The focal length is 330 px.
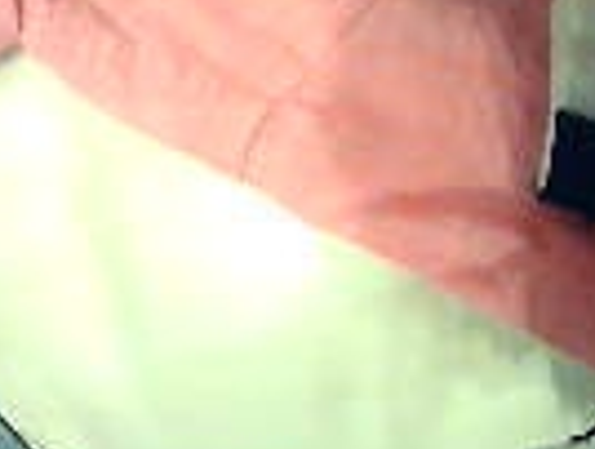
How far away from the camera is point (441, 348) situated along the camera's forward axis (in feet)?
0.356

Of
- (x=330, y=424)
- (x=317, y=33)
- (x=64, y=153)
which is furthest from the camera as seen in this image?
(x=330, y=424)

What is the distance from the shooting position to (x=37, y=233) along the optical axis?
11.9cm

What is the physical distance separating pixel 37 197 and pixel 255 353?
114mm

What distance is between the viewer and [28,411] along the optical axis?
18.8 centimetres

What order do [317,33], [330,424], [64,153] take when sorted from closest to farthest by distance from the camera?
[317,33] → [64,153] → [330,424]

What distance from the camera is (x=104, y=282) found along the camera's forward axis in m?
0.122

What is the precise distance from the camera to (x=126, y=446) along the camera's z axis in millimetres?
166

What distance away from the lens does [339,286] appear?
0.349 ft

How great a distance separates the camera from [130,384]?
0.465 feet

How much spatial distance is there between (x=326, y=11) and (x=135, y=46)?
0.055 metres

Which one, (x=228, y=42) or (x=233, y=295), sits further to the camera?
(x=233, y=295)

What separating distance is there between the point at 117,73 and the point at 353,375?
129 millimetres

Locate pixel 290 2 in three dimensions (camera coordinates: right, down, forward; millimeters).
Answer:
(2, -56, 77)

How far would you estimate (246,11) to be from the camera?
3.14 inches

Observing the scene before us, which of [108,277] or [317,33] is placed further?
[108,277]

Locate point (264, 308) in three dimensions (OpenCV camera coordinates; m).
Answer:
(-0.010, 0.029, 0.113)

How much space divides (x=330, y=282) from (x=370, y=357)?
0.032 m

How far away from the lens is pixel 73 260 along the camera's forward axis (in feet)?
0.396

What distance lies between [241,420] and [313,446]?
34 mm

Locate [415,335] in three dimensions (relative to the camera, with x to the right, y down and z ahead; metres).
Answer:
(0.040, 0.035, 0.108)

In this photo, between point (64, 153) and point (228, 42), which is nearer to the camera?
point (228, 42)

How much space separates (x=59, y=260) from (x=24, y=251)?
0.088ft
